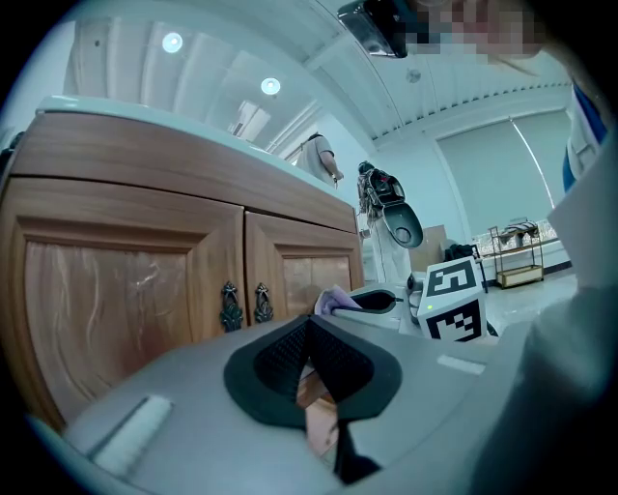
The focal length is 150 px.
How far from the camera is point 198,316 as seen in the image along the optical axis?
0.335 ft

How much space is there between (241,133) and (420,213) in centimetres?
624.2

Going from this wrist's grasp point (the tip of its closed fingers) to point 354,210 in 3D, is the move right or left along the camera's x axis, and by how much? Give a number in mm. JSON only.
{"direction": "right", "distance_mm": 115}

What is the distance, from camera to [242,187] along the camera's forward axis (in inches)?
6.05

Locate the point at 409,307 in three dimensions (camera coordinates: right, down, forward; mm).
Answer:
(121, 77, 146)

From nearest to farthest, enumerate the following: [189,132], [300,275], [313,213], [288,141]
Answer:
[189,132], [300,275], [313,213], [288,141]

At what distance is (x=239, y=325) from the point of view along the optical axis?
121 mm

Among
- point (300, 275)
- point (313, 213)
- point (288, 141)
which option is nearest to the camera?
point (300, 275)

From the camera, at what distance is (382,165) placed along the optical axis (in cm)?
247.0

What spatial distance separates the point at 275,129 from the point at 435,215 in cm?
559.4

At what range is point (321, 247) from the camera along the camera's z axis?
0.239m

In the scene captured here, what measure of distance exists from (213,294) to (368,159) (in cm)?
339.3

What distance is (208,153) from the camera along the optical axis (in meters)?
0.125

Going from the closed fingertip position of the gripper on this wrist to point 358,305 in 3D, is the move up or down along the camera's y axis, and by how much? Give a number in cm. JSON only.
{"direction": "down", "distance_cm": 4.5}

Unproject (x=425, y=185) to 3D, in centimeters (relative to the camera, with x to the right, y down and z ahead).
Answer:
(196.0, -98.4, 198.7)

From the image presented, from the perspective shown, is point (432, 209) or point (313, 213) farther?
point (432, 209)

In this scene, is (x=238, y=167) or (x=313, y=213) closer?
(x=238, y=167)

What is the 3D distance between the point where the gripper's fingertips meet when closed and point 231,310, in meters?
0.081

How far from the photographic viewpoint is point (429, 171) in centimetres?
192.2

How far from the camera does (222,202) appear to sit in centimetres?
13.4

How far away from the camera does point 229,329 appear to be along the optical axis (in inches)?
4.50

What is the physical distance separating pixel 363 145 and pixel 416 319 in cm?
307.5

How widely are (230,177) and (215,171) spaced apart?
0.056ft

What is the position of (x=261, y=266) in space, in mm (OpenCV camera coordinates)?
(-53, 25, 155)

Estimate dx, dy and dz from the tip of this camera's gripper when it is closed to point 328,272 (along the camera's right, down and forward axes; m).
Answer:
(0.027, -0.003, 0.143)

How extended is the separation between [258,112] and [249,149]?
580.9 cm

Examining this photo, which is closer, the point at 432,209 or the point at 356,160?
the point at 432,209
